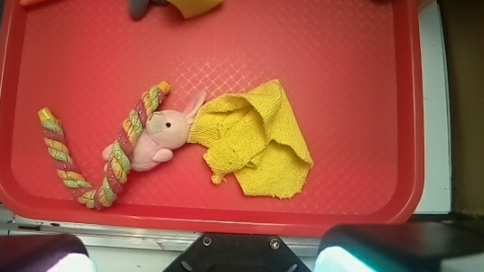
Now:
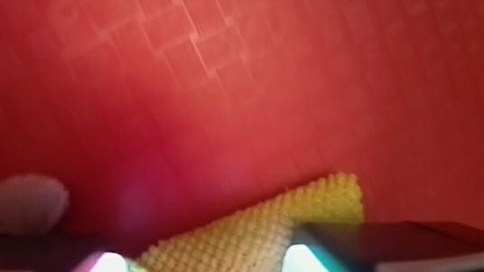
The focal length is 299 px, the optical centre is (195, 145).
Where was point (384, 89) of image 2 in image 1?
[291, 64]
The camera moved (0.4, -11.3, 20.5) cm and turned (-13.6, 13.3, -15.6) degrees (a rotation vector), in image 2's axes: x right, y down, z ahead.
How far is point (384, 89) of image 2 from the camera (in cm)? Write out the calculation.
In image 1: (291, 64)
Lens distortion: too large to triangulate
Depth ~ 8.0 cm
